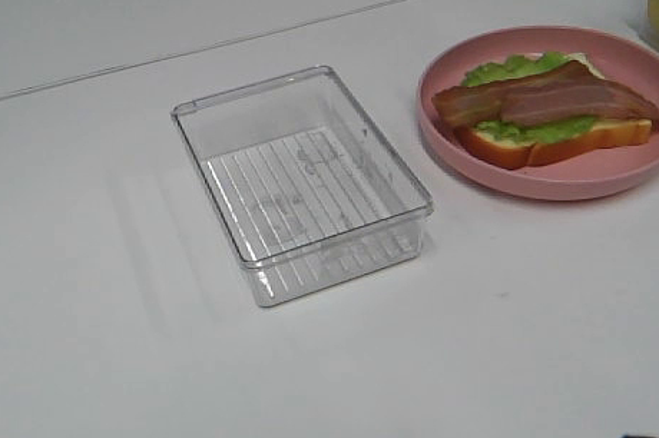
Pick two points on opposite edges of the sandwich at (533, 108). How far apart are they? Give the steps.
Actual span ≈ 14.2 cm
Edges: (451, 127), (628, 88)
Apparent span = √((628 − 451)² + (127 − 88)²) = 181 px
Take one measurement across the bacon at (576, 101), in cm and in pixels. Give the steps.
Actual span ≈ 11.5 cm
Edges: (503, 101), (651, 102)
Apparent span = √((651 − 503)² + (102 − 101)²) = 148 px
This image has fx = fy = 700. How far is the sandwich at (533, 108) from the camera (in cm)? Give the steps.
Depth = focal length × actual span / apparent span = 700 × 14.2 / 181 = 54.9 cm
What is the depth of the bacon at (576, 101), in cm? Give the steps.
Depth = focal length × actual span / apparent span = 700 × 11.5 / 148 = 54.4 cm
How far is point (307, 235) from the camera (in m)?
0.516
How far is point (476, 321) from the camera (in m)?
0.455
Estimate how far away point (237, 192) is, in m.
0.552
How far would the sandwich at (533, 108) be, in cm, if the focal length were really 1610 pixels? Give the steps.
Depth = focal length × actual span / apparent span = 1610 × 14.2 / 181 = 126.3 cm
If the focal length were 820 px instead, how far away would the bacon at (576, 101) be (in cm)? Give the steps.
Depth = focal length × actual span / apparent span = 820 × 11.5 / 148 = 63.7 cm
